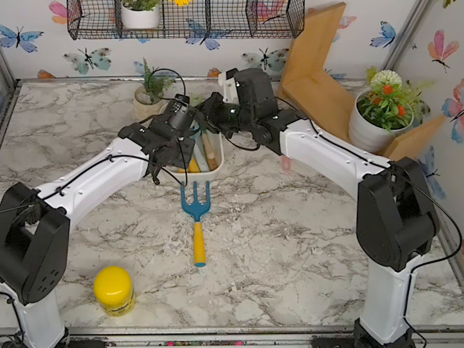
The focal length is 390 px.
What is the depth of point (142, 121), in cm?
70.3
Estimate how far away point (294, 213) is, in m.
0.958
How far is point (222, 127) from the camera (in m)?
0.820
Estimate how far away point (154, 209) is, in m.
0.961
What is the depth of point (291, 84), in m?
1.121
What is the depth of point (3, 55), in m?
1.178
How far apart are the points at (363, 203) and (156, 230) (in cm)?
52.6
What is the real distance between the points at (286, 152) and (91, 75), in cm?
76.8
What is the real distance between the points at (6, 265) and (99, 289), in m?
0.304
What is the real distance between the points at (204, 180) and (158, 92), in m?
0.289
